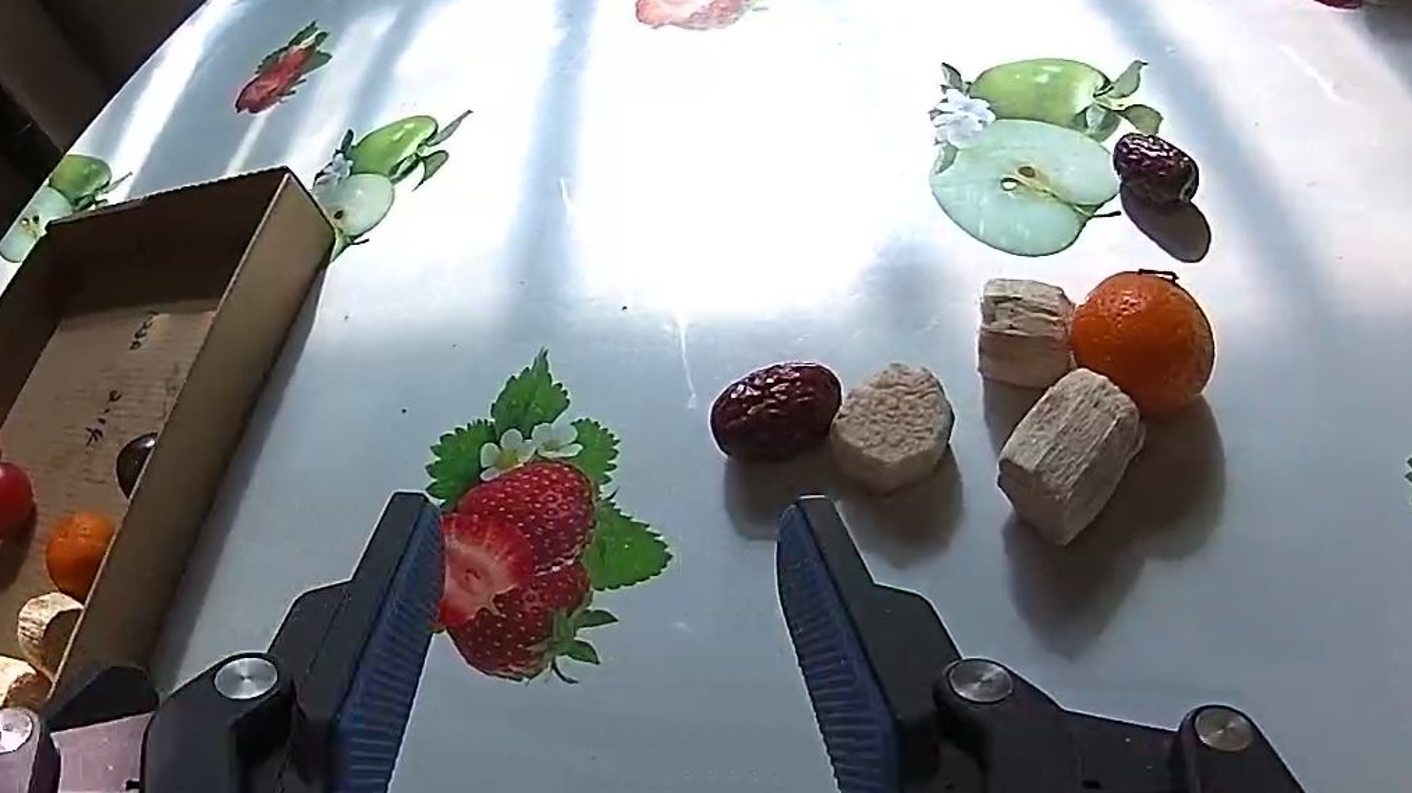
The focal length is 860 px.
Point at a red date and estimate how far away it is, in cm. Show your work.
Position in the image: (772, 409)
Opposite edges: (712, 431), (842, 394)
Span in the image = sqrt((842 - 712)^2 + (431 - 394)^2) = 135 px
True span: about 3.2 cm
Depth = focal length * true span / span in the image = 860 * 3.2 / 135 = 20.4 cm
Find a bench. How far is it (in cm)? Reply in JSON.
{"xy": [618, 195], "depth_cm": 28.8}
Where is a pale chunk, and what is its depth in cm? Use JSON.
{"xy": [889, 425], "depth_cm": 18.2}
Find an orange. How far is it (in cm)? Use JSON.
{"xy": [1142, 338], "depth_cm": 15.6}
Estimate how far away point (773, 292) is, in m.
0.238
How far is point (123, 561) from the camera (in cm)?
22.0
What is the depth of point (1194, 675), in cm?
13.2
